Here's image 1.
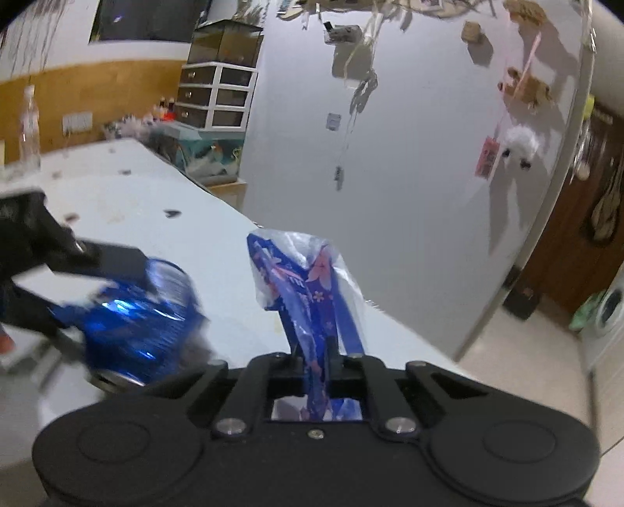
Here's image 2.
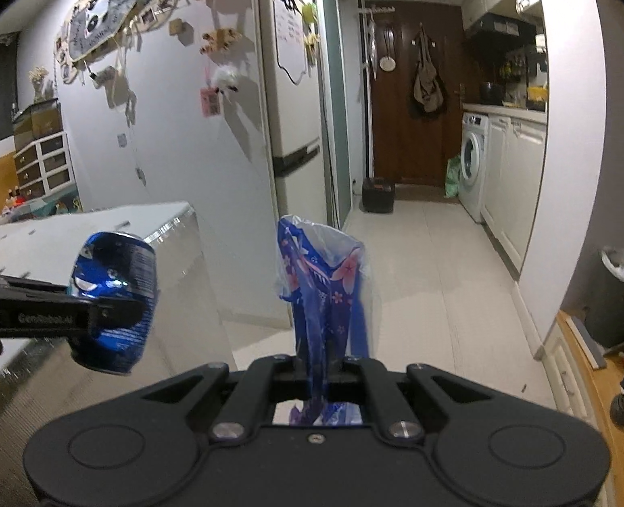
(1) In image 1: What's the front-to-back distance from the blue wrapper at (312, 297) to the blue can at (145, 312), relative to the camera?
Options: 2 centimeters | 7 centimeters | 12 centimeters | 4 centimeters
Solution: 4 centimeters
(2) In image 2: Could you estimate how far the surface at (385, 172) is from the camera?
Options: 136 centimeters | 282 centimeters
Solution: 282 centimeters
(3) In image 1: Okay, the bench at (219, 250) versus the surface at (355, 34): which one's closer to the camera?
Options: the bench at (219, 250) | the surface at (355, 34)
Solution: the bench at (219, 250)
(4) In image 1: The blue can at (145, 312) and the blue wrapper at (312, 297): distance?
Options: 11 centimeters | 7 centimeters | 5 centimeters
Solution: 11 centimeters
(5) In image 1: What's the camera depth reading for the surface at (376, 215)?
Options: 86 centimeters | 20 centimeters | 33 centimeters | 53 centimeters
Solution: 86 centimeters
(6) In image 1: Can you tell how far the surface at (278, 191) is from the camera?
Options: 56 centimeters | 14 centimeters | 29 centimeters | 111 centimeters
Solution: 111 centimeters
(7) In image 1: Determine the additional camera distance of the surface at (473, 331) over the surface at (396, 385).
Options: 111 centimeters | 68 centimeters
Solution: 68 centimeters
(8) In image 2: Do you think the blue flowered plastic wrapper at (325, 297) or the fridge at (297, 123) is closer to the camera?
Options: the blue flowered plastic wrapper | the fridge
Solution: the blue flowered plastic wrapper
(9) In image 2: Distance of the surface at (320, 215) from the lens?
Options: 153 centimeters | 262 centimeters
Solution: 153 centimeters
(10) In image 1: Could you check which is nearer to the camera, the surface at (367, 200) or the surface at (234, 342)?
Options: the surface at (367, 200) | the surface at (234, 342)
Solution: the surface at (234, 342)
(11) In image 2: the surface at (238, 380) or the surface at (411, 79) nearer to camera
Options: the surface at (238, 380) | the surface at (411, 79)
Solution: the surface at (238, 380)
